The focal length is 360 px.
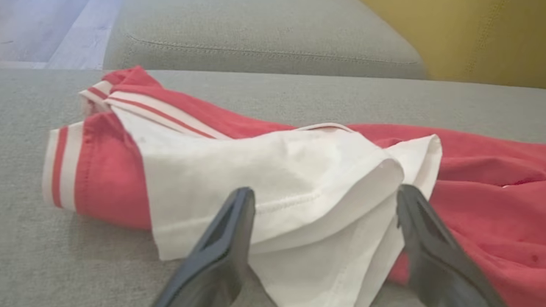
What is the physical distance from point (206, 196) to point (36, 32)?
1401 mm

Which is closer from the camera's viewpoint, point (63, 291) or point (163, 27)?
point (63, 291)

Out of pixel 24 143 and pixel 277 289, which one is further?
pixel 24 143

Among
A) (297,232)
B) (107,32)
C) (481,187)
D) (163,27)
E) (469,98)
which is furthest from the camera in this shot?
(107,32)

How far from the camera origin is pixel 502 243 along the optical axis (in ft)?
0.671

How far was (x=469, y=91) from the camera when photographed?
431 millimetres

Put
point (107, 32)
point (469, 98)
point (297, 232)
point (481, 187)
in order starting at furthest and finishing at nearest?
point (107, 32), point (469, 98), point (481, 187), point (297, 232)

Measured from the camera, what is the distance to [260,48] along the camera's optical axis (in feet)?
1.837

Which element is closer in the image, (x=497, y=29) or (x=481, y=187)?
(x=481, y=187)

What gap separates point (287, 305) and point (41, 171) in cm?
17.1

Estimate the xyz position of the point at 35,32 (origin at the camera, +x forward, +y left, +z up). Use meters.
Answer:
(1.254, 0.782, 0.401)

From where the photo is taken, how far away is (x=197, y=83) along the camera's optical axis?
1.194 feet

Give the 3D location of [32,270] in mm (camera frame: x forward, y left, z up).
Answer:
(184, 113, -55)

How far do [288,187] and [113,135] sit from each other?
0.311ft

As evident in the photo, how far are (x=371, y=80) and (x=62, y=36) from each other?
120.2 centimetres

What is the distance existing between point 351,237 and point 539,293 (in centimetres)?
10.9

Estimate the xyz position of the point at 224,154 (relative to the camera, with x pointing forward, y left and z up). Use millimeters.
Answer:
(173, 23, 0)

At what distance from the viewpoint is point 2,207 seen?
8.32 inches

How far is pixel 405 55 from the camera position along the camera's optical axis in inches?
25.51

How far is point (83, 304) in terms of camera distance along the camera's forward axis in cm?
17.2

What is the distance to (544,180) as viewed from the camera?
0.750 feet

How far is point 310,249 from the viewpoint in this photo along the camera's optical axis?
0.187 m

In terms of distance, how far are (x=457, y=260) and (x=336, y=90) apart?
0.320 m
